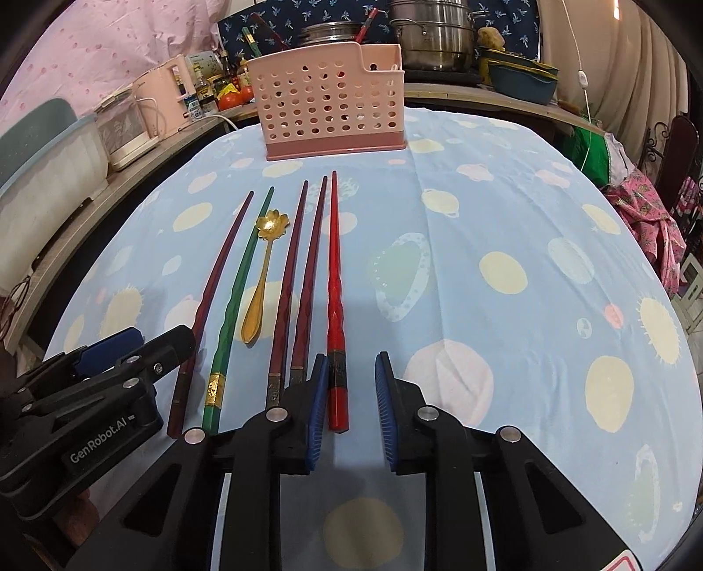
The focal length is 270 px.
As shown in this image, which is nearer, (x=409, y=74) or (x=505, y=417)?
(x=505, y=417)

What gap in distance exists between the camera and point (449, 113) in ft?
1.372

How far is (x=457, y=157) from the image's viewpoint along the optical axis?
0.906ft

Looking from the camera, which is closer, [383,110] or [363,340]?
[363,340]

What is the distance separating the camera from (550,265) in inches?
6.17

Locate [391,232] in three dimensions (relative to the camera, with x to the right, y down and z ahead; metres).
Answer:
(0.027, -0.046, 0.193)

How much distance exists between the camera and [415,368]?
0.420 feet

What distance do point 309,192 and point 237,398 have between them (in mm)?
192

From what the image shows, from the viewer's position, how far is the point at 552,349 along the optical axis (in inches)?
4.75

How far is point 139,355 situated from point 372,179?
0.238 m

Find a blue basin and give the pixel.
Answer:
[523,83]

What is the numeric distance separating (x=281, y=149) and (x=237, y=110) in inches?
19.83

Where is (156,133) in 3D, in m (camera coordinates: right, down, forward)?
(-0.570, -0.467, 0.525)

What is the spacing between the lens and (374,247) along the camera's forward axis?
185 mm

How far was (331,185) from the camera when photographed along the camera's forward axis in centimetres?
24.4

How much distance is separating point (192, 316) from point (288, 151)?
9.83 inches

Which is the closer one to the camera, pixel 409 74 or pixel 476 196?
pixel 476 196

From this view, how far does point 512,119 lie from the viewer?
55.4cm
